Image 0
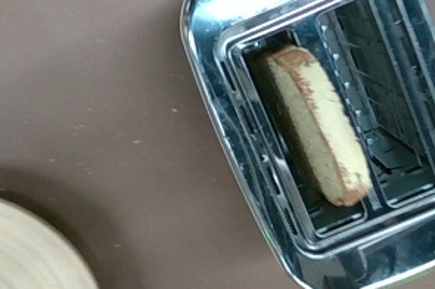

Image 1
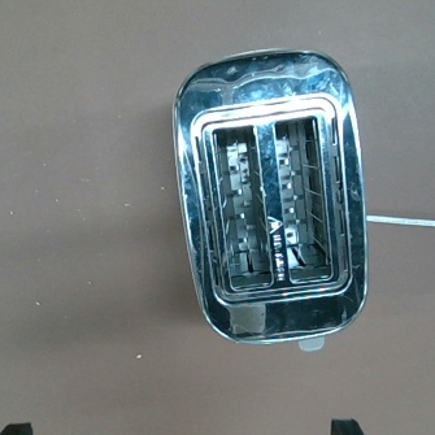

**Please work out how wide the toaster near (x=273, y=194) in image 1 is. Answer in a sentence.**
In reality, the toaster near (x=273, y=194) in image 1 is 6.0 inches wide.

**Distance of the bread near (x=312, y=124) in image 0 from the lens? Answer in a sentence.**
The estimated depth of the bread near (x=312, y=124) in image 0 from the camera is 14.2 inches.

